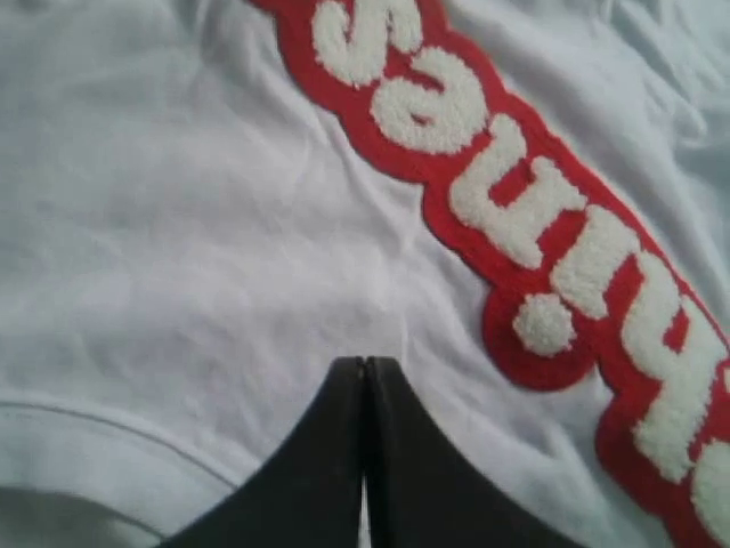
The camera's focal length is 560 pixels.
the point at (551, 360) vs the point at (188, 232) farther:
point at (551, 360)
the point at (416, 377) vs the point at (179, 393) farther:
point at (416, 377)
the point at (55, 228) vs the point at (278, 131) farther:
point at (278, 131)
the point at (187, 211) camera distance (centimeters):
16
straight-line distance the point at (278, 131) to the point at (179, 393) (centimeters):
8
